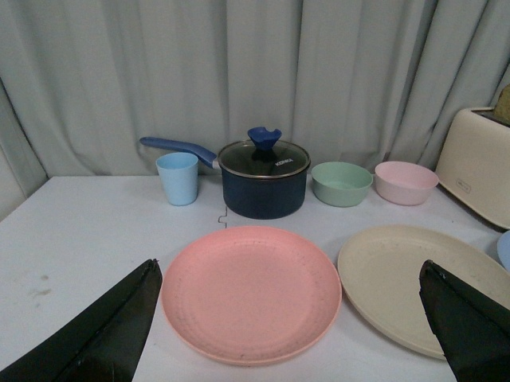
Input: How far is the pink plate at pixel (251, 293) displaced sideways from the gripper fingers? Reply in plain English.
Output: Roughly 1.3 cm left.
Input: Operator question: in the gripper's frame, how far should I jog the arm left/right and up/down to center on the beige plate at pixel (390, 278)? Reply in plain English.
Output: It's 17.8 cm right and 24.7 cm down.
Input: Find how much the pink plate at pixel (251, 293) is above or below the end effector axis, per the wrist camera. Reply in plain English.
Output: 25.3 cm down.
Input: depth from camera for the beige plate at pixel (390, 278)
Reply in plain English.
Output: I'd estimate 43.4 cm.
